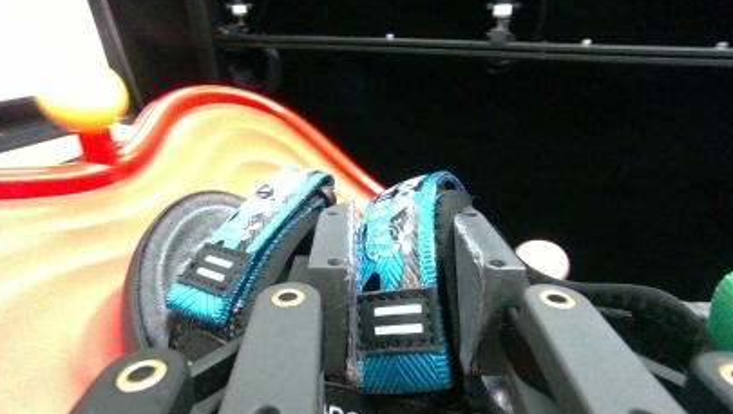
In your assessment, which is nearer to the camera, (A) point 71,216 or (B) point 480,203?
(A) point 71,216

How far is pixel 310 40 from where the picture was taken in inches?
50.18

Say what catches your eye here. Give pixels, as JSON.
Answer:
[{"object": "blue strap", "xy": [400, 337]}]

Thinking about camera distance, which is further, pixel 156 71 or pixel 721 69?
pixel 156 71

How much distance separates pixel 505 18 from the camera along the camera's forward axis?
1.073m

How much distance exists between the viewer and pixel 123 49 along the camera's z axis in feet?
4.714

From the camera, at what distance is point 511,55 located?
108.9 cm

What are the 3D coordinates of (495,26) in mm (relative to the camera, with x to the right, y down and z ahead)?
(367, -518, 1122)

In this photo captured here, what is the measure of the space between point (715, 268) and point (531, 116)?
0.840m

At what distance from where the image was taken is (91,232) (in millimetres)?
170

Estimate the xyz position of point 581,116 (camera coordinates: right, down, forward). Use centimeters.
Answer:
(66.3, -27.9, 121.0)

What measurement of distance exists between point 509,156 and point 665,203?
515 millimetres

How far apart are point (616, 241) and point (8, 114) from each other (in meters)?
2.310

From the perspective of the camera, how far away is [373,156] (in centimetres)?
151.9

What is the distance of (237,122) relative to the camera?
26.4cm

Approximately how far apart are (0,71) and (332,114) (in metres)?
1.228

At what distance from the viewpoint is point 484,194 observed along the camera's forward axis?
1.456 meters

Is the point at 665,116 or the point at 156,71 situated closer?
the point at 665,116
